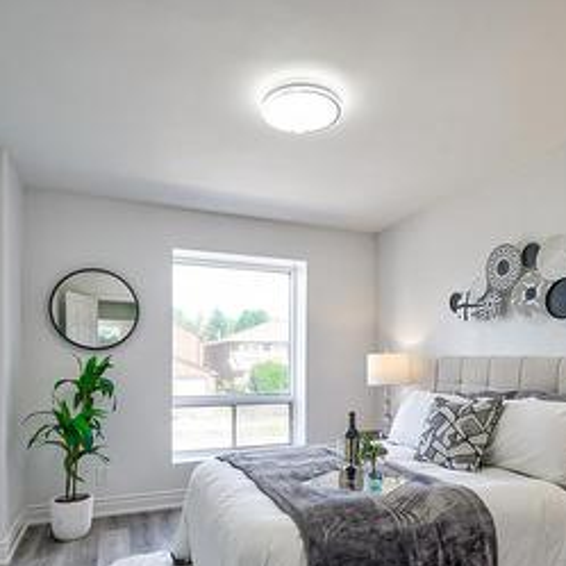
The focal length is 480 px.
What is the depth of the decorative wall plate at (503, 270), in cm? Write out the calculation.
Opposite edges: (504, 242), (504, 292)
Actual span ≈ 34.2 cm
Span in pixels = 292 - 242 = 50 px
Depth = focal length * actual span / span in pixels = 480 * 34.2 / 50 = 328.3 cm
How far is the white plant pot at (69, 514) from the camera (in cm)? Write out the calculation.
Opposite edges: (76, 495), (76, 540)
Actual span ≈ 30.7 cm
Span in pixels = 540 - 495 = 45 px
Depth = focal length * actual span / span in pixels = 480 * 30.7 / 45 = 327.5 cm
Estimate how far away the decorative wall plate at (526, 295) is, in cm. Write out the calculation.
Opposite edges: (529, 271), (529, 314)
Actual span ≈ 27.9 cm
Span in pixels = 314 - 271 = 43 px
Depth = focal length * actual span / span in pixels = 480 * 27.9 / 43 = 311.4 cm
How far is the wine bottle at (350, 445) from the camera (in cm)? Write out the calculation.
Opposite edges: (352, 410), (351, 489)
Actual span ≈ 38.7 cm
Span in pixels = sqrt((352 - 351)^2 + (489 - 410)^2) = 79 px
Depth = focal length * actual span / span in pixels = 480 * 38.7 / 79 = 235.1 cm
